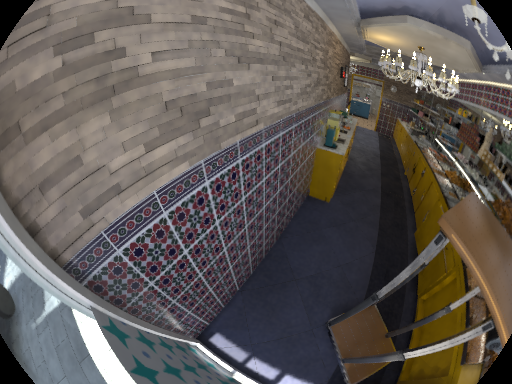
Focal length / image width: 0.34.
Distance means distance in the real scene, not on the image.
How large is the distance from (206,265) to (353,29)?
11.264 feet

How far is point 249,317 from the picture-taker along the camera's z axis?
1436mm

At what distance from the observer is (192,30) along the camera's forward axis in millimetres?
417

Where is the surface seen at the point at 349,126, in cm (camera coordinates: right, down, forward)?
(196.4, -137.6, 317.1)

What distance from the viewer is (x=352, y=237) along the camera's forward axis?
6.998ft

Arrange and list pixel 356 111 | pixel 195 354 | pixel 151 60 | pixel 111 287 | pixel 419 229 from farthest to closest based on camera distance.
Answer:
pixel 356 111
pixel 419 229
pixel 195 354
pixel 111 287
pixel 151 60

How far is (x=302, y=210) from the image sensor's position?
2.60 meters

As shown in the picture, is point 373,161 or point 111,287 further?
point 373,161

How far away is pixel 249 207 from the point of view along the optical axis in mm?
1253

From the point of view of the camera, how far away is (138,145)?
461 mm

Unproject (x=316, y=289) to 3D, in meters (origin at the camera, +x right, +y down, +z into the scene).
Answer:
(0.655, 1.056, 1.632)

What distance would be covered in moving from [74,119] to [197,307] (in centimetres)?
135.1

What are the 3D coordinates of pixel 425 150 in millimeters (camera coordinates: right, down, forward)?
(3480, -852, 2353)

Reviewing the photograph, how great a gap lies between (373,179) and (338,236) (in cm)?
194.3

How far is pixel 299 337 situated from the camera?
1237 mm

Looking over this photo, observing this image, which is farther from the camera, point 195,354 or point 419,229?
point 419,229

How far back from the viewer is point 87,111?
27.7cm

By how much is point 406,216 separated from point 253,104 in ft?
10.43

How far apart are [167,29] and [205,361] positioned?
67.61 inches

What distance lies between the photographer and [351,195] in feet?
9.27

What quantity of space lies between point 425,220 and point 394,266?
78.6 cm

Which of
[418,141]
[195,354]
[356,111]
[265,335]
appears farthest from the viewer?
[356,111]

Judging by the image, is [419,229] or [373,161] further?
[373,161]
